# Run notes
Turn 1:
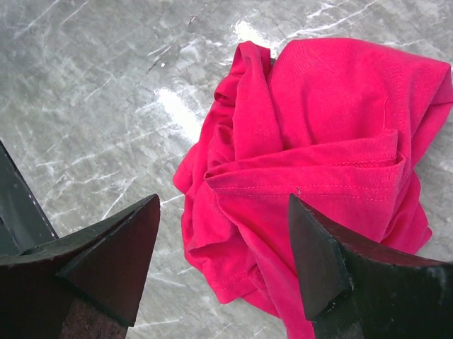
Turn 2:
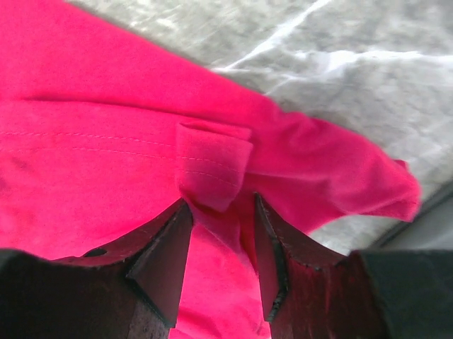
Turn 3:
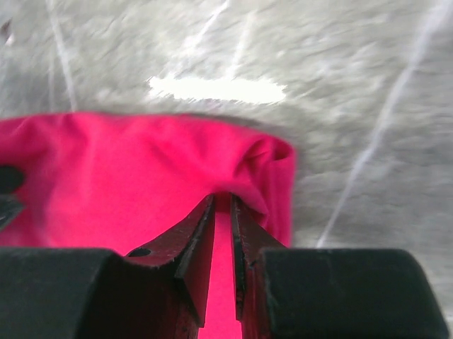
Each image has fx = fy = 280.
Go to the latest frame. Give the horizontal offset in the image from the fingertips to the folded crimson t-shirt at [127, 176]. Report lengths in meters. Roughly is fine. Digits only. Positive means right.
-0.06

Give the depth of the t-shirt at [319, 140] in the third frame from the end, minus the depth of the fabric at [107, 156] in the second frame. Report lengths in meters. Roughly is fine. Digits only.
0.06

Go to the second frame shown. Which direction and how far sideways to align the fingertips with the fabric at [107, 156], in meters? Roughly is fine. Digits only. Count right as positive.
-0.05

